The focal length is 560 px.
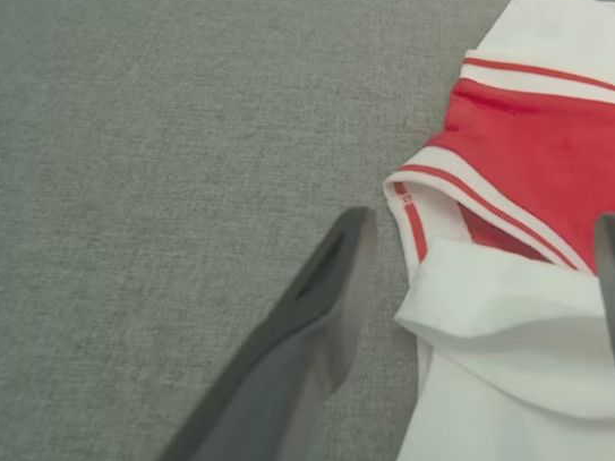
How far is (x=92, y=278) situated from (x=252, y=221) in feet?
0.158

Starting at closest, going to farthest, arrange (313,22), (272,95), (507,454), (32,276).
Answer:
(507,454) < (32,276) < (272,95) < (313,22)

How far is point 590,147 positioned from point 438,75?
0.259ft

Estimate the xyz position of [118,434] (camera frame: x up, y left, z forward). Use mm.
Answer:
(-51, 45, 158)

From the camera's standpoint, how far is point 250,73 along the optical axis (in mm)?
249

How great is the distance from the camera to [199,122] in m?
0.230

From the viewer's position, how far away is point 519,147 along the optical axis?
0.199 metres

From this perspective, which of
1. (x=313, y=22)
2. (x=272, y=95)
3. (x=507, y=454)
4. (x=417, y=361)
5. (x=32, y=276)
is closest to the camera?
(x=507, y=454)

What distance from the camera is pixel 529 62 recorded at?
0.214 m

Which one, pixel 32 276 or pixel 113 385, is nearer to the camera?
pixel 113 385

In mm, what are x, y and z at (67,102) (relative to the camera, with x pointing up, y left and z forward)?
(51, 91, 245)

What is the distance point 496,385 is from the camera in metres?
0.141

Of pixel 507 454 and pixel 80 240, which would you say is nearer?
pixel 507 454

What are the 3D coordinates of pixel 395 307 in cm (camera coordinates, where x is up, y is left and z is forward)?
(-2.4, -2.7, 16.9)

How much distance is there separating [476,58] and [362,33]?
66mm

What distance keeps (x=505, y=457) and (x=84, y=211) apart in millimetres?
153

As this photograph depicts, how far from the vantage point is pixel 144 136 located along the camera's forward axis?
0.745ft

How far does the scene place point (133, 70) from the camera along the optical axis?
0.838 ft

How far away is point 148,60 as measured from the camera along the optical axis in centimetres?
26.0

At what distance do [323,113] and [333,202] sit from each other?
4.8 centimetres

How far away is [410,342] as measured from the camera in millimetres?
162

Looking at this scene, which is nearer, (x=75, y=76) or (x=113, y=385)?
(x=113, y=385)

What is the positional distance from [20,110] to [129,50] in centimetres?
5.0
